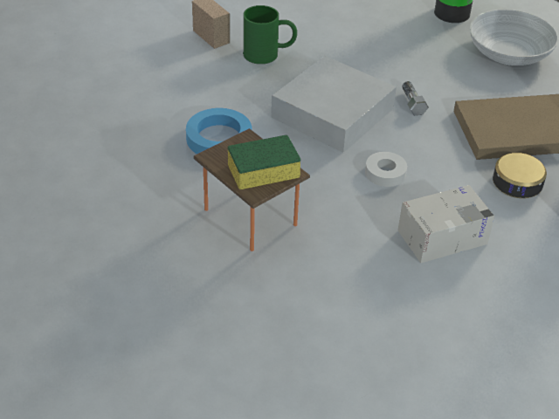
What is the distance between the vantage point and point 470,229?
1457 mm

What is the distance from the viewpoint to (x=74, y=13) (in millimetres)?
1965

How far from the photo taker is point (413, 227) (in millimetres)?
1459

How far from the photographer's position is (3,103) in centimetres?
173.3

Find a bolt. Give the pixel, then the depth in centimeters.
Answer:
(414,99), 172.7 centimeters

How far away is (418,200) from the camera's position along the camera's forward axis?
1.480 m

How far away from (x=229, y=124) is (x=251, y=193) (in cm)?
32.1

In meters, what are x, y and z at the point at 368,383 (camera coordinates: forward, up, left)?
(1.296, -0.238, -0.121)

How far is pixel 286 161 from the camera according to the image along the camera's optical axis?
55.37 inches

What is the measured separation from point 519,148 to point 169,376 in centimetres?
74.9

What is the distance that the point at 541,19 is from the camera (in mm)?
1912

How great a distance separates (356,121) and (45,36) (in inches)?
26.81

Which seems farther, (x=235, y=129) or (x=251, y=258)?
(x=235, y=129)

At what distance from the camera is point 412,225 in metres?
1.461

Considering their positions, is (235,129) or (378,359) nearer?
(378,359)

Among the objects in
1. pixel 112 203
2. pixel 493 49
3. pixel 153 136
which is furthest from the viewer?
pixel 493 49

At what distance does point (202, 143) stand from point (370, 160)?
0.950ft

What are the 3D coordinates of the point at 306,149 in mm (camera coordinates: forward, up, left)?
(1662, 105, -47)

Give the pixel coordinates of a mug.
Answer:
[264,34]
